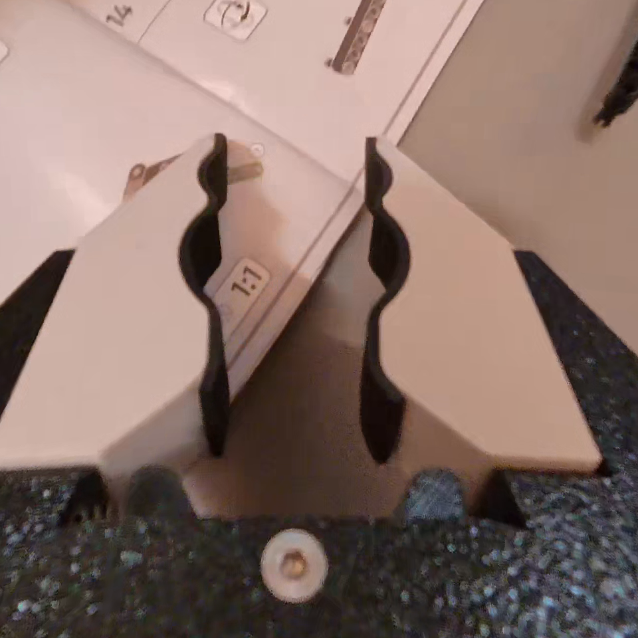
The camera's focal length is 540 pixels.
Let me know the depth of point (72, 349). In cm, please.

I'd say 7.8cm.

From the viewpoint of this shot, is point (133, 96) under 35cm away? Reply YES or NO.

YES.

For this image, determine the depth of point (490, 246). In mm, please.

Looks like 96mm.

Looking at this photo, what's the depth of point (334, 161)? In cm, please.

Maybe 16.2cm.

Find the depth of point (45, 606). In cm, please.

Its depth is about 5.3cm.

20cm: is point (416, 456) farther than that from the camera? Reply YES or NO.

NO.

